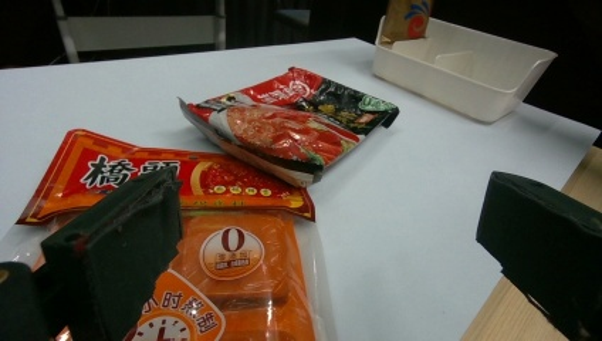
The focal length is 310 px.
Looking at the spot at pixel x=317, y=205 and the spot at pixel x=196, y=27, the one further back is the spot at pixel x=196, y=27.
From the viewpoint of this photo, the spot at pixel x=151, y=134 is 0.294 metres away.
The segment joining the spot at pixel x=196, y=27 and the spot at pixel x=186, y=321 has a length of 1.903 metres.
